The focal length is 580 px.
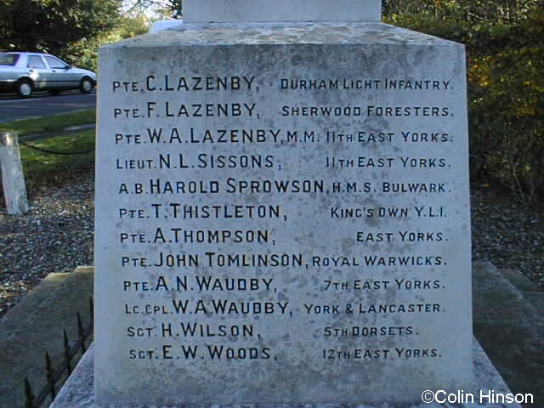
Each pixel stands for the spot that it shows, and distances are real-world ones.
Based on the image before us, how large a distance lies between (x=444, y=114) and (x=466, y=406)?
45.5 inches

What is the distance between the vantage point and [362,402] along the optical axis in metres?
2.35

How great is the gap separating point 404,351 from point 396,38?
4.11 feet

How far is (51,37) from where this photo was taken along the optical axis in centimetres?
2700

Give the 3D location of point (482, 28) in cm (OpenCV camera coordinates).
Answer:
(258, -216, 709)

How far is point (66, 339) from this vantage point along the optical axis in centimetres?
290

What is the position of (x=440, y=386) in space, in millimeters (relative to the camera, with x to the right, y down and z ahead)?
(688, 743, 2354)

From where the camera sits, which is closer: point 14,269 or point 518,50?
point 14,269

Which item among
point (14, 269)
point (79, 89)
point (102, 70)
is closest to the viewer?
point (102, 70)

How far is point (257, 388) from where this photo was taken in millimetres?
2352

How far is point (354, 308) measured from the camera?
91.7 inches

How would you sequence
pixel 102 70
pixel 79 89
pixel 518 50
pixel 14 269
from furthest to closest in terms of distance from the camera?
pixel 79 89 > pixel 518 50 > pixel 14 269 > pixel 102 70

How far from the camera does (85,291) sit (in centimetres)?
438

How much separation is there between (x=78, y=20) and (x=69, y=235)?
22.4 metres

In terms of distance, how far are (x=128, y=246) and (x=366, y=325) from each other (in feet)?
3.29

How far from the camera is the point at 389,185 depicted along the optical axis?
7.46 ft

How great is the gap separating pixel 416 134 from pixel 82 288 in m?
3.11

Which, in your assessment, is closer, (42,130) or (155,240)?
(155,240)

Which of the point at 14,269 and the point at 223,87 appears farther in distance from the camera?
the point at 14,269

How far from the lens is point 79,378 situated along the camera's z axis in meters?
2.51

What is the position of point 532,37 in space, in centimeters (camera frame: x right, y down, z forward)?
(296, -189, 655)

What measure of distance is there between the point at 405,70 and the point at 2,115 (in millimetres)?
14270

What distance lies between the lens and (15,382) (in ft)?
9.98
